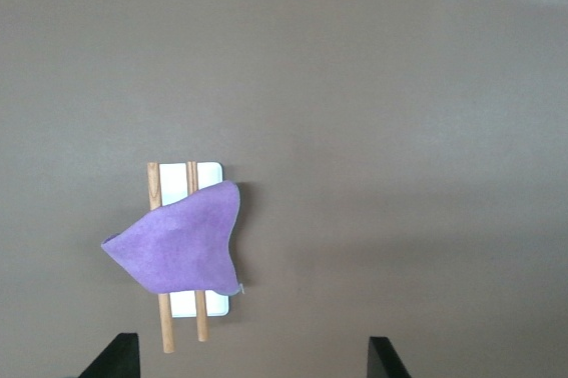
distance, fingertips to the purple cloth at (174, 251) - 13.2in.
